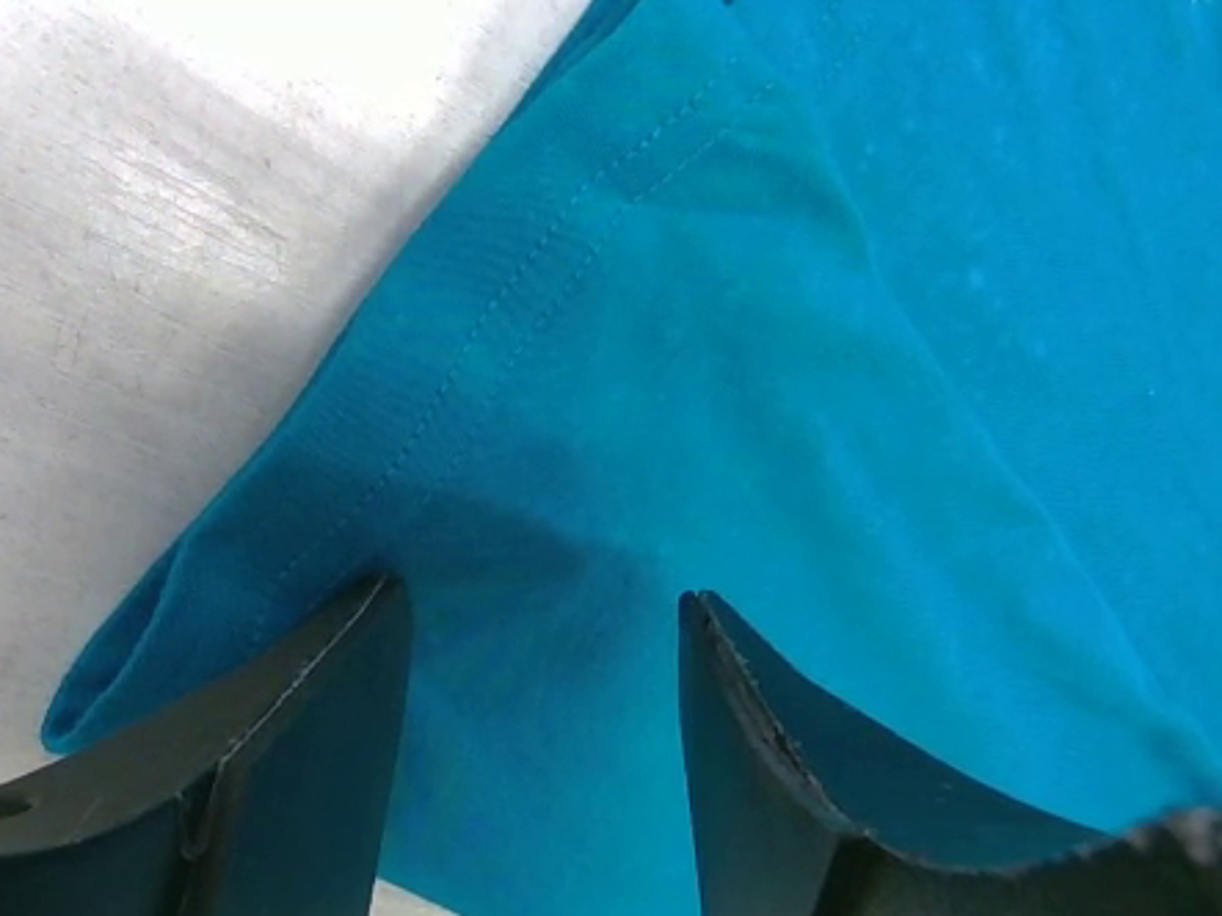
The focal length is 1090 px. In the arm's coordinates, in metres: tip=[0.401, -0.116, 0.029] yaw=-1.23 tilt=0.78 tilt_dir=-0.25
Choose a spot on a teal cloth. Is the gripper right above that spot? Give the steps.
Teal cloth: pixel (950, 280)
Where the gripper would land: (495, 580)
Gap right in the image ~ 0.086 m
Gap up in the image ~ 0.042 m
Image right, in the arm's axes = (cos(yaw), sin(yaw)) = (cos(-1.23), sin(-1.23)) = (0.334, -0.942)
Image up, in the arm's axes = (-sin(yaw), cos(yaw)) = (0.942, 0.334)
Move = gap right * image right + gap up * image up = 0.086 * (0.334, -0.942) + 0.042 * (0.942, 0.334) = (0.068, -0.067) m
New position = tip + move = (0.401, -0.116) + (0.068, -0.067) = (0.469, -0.183) m
Length of the move = sqrt(0.068**2 + (-0.067)**2) = 0.095 m
Lined up (within 0.02 m)? 0.095 >= 0.02, so no
